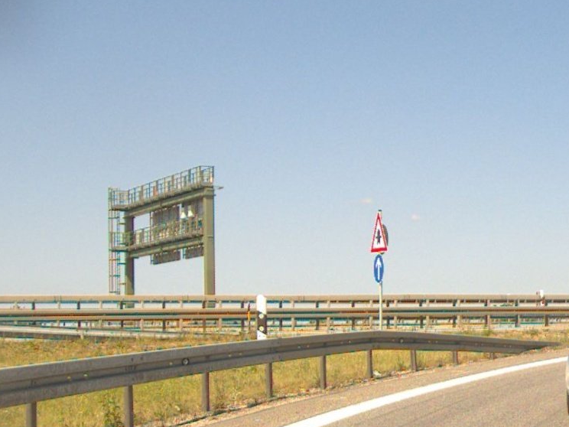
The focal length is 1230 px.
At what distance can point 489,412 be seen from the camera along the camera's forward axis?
1419 centimetres

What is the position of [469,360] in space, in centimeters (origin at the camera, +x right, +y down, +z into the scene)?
(340, 258, 2241)

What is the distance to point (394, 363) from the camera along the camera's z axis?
2213 centimetres

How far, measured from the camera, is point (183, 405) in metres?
15.0

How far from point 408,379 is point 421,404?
12.5ft

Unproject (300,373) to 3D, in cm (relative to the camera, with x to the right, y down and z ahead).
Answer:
(27, 246, 2000)

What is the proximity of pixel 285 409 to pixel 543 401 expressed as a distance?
3717 millimetres

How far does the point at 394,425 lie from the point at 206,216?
66456 millimetres

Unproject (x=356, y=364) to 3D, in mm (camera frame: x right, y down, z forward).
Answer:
(1253, 2535, 21653)

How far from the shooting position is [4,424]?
43.0 feet

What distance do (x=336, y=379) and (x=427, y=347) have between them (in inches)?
328

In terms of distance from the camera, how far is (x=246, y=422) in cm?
1265

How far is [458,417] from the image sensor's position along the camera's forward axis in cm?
1372

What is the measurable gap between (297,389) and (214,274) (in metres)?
62.1

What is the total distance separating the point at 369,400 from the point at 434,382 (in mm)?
2902

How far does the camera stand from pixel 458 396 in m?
16.0

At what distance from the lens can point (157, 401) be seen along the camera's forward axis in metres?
15.5

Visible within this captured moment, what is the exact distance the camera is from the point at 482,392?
1674 centimetres
